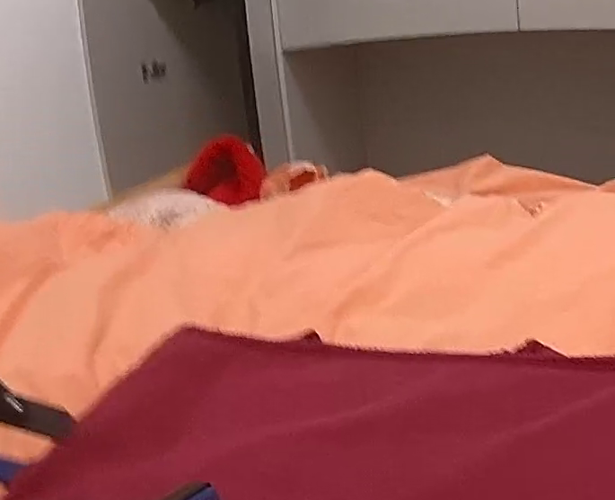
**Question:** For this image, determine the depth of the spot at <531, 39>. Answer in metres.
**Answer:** 2.04

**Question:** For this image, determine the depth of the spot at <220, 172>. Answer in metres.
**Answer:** 1.40

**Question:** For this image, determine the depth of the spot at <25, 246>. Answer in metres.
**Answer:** 0.89

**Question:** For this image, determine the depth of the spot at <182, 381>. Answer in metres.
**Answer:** 0.49

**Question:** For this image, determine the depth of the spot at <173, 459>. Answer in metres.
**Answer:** 0.39

